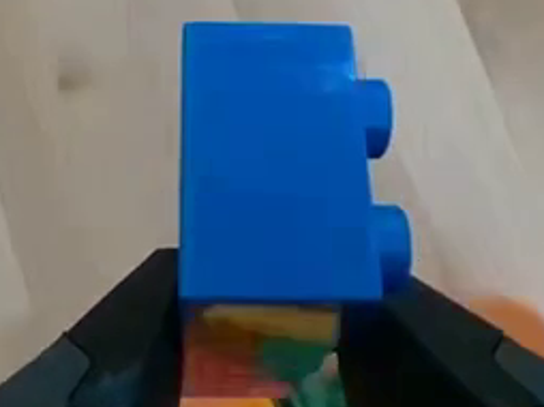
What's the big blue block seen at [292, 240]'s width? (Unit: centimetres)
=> 1.9
